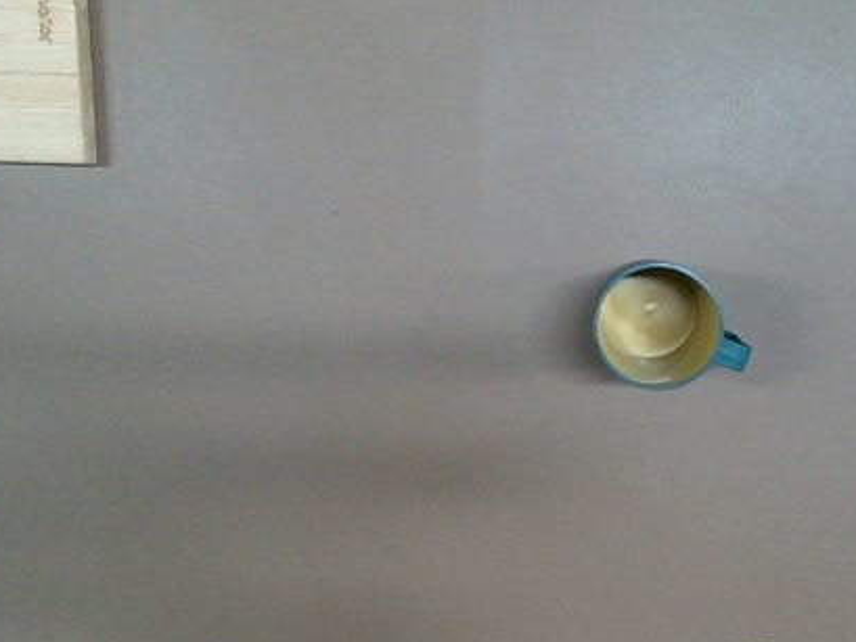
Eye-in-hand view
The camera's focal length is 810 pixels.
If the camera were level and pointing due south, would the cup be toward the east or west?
west
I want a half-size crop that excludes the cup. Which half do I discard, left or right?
right
